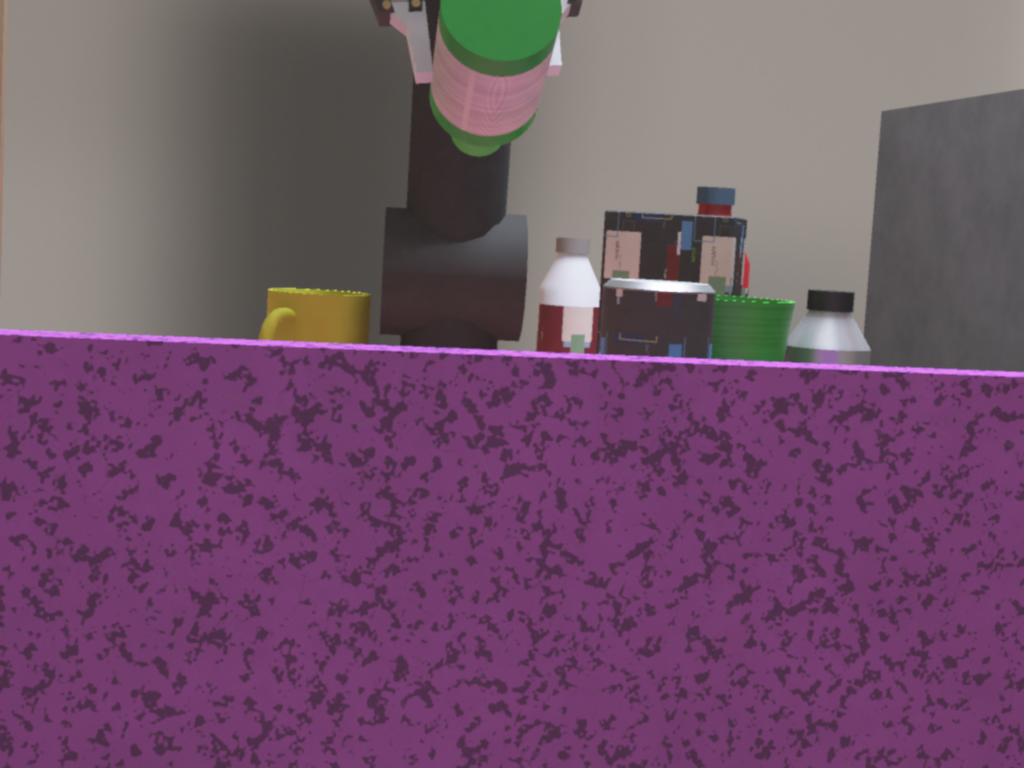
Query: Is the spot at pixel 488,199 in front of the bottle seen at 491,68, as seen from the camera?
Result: Nope
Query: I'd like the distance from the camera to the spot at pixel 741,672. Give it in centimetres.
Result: About 51.6 cm
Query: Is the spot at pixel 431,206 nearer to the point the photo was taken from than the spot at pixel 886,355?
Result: Yep
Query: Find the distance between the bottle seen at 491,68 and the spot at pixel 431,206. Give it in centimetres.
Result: About 36.6 cm
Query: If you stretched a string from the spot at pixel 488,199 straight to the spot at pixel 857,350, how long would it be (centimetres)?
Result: About 28.5 cm
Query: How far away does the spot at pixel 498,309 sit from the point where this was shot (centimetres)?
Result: About 108.7 cm
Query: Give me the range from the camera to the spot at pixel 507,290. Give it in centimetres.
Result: About 108.2 cm
